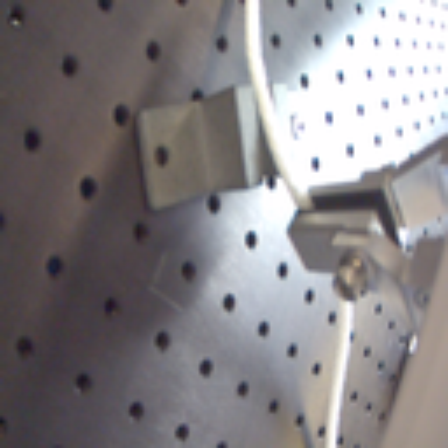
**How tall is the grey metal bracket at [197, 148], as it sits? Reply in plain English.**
It stands 3 centimeters high.

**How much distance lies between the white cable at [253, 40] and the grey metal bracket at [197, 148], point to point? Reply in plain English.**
They're about 4 centimeters apart.

